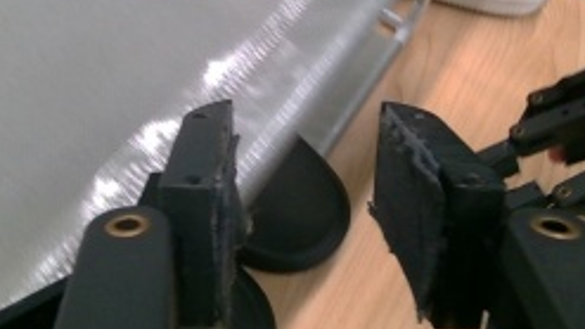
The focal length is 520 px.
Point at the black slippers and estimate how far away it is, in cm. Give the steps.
Position in the image: (292, 209)
Edge pixels: (265, 270), (332, 169)
Span in pixels = √((332 - 265)² + (270 - 169)²) = 121 px
Real span ≈ 7.5 cm
Distance = focal length × real span / span in pixels = 520 × 7.5 / 121 = 32.2 cm
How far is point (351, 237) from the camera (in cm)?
33.9
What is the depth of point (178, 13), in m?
0.171
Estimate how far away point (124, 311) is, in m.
0.058
